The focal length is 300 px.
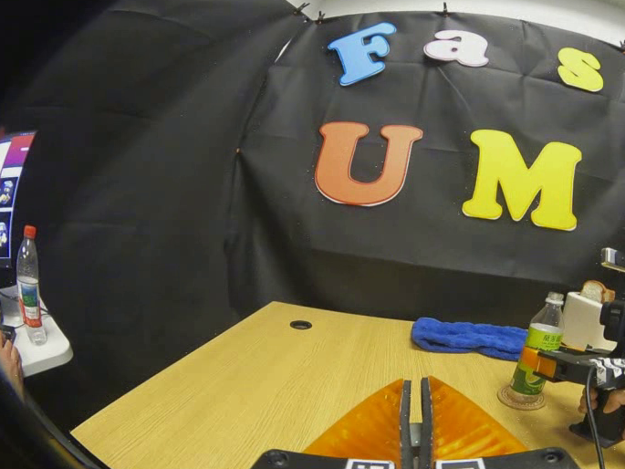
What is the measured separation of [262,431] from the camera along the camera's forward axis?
28.1 cm

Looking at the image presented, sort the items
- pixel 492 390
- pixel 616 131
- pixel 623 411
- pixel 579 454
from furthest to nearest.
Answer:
pixel 616 131
pixel 492 390
pixel 579 454
pixel 623 411

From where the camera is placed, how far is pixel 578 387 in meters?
0.281

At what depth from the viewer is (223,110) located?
32.59 inches

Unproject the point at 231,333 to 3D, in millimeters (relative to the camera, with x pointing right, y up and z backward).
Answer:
(-190, -230, -588)

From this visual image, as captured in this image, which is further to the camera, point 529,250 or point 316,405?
point 529,250

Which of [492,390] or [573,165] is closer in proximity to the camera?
[492,390]

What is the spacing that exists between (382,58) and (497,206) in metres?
0.706

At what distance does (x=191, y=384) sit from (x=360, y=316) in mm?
507

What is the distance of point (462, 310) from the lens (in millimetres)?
656

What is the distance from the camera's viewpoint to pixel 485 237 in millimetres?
646

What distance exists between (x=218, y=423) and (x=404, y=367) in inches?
13.61

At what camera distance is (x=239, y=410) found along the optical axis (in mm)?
322

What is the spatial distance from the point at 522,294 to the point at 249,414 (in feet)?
2.293

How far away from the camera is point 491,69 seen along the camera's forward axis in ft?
2.221

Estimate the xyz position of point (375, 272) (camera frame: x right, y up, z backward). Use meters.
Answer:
(0.165, -0.114, -0.752)

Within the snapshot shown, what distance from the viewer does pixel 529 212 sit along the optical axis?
60.1 centimetres

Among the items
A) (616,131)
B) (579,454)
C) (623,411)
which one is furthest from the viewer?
(616,131)

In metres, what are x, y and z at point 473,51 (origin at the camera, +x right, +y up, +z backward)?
(0.460, 0.742, -0.704)

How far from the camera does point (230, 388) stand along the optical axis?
0.376m

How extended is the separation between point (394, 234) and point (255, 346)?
1.534 feet

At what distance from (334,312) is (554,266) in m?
0.623

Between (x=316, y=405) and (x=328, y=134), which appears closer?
(x=316, y=405)
